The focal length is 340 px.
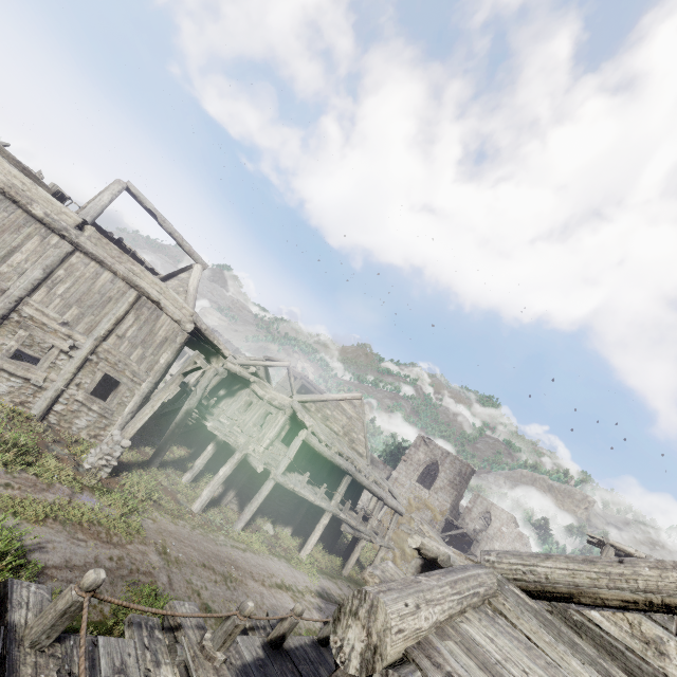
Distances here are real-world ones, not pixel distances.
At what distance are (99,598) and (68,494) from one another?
6.73 metres

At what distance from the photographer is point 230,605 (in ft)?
30.5

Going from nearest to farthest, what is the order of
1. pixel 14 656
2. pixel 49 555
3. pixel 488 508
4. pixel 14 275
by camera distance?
1. pixel 14 656
2. pixel 49 555
3. pixel 14 275
4. pixel 488 508

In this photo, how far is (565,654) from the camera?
121 inches

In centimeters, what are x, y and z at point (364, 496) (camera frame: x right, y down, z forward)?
(269, 1642, 3516)

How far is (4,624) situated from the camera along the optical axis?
3287mm

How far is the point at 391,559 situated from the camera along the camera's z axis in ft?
97.8

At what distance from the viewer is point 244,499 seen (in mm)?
17172

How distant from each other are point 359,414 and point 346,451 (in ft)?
10.1

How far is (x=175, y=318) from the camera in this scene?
43.9 feet

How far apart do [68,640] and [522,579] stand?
16.3 feet

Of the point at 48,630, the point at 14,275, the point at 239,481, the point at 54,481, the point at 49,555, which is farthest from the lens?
the point at 239,481

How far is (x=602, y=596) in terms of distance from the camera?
3.41 m

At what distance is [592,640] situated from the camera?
3334 mm

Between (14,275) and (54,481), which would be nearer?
(54,481)

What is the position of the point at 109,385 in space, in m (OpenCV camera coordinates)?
(-9.91, 2.04, 14.65)

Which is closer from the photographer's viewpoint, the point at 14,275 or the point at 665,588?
the point at 665,588

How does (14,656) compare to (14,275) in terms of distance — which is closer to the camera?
(14,656)

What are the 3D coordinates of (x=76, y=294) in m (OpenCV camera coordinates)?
(-8.67, -1.45, 11.21)

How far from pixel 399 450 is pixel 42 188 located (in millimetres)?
40474

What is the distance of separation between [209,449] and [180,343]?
534 centimetres

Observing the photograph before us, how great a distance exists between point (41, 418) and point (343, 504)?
1701cm

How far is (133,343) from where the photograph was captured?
12609 mm
